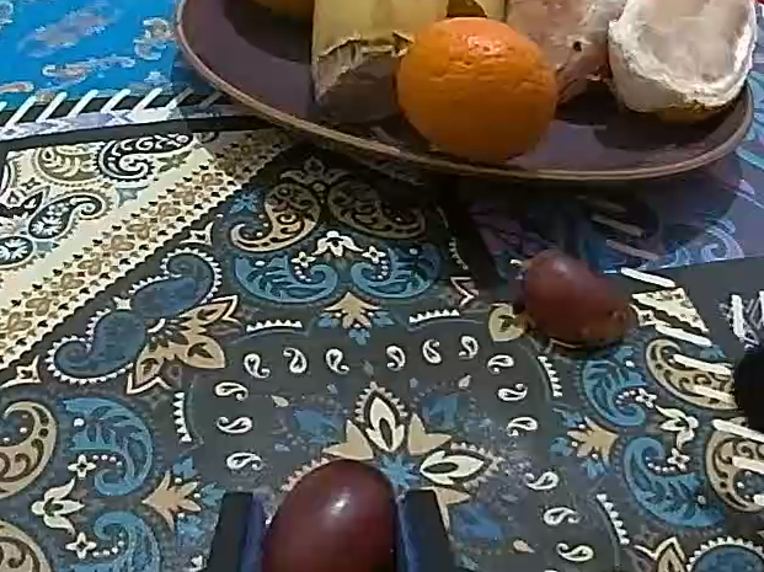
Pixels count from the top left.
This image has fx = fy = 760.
- Measure the width of the orange at <477, 89> from the image.
- 0.036 m
- what is distance between the small dark red fruit at <327, 550> and the brown plate at <245, 51>
- 0.172 m
- What's the distance to the brown plate from the camera position?
- 0.230 m
